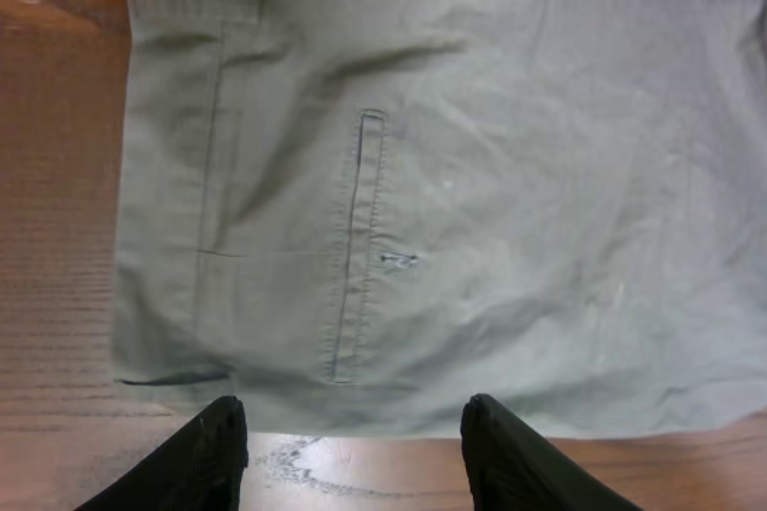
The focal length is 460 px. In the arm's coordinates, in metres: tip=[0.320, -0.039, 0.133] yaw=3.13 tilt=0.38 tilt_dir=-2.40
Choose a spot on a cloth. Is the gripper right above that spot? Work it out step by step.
Cloth: pixel (463, 199)
Going straight down, the gripper lands at: (272, 268)
Error right in the picture ≈ 0.102 m
Error up in the picture ≈ 0.033 m
Picture right, in the arm's axes = (cos(yaw), sin(yaw)) = (cos(3.13), sin(3.13)) = (-1.000, 0.012)
Picture up, in the arm's axes = (-sin(yaw), cos(yaw)) = (-0.012, -1.000)
Move = error right × picture right + error up × picture up = 0.102 × (-1.000, 0.012) + 0.033 × (-0.012, -1.000) = (-0.102, -0.032) m
New position = tip + move = (0.320, -0.039) + (-0.102, -0.032) = (0.218, -0.071) m
Distance to move = √((-0.102)² + (-0.032)²) = 0.107 m
Lined up (within 0.02 m)? 0.107 ≥ 0.02, so no
